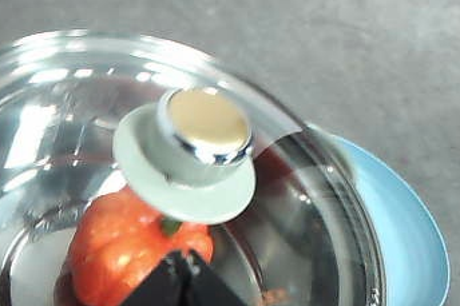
Prompt: Along the approach axis only, how far from the fingertips to the orange-red pumpkin at <126, 247>, in inches? Leave out the unit.
Response: 6.4

Prompt: Right or left: which way to slide the gripper toward the orange-red pumpkin at <126, 247>?
Response: left

